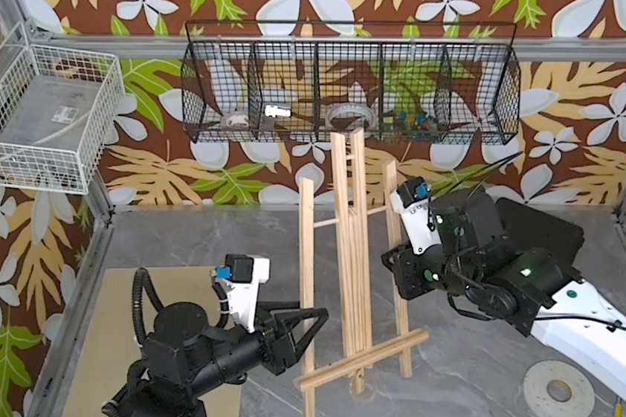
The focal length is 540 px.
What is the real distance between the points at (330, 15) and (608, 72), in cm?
52.6
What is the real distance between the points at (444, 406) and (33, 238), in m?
0.80
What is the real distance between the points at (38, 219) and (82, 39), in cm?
33.1
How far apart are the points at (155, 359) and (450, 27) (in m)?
0.74
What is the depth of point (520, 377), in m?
0.97
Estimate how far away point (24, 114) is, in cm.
87.1
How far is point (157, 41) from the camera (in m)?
0.95
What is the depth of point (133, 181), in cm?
122.4
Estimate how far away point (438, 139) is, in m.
0.98
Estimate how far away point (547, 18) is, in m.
0.92
